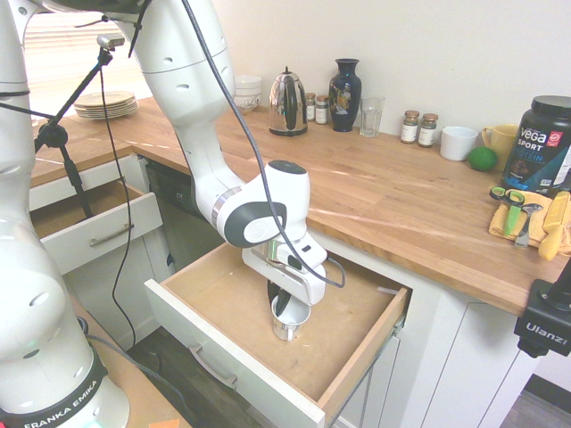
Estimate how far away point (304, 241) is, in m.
0.648
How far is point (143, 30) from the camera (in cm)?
36.4
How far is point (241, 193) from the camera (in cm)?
55.4
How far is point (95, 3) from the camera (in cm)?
28.6
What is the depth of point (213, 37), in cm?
39.3
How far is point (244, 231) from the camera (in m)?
0.540
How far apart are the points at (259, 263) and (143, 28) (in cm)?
47.3
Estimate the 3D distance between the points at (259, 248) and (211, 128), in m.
0.260
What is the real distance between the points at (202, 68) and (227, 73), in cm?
3.7
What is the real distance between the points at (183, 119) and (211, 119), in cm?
3.6
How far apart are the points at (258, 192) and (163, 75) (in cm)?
22.3
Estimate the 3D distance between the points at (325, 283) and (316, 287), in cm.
2.8
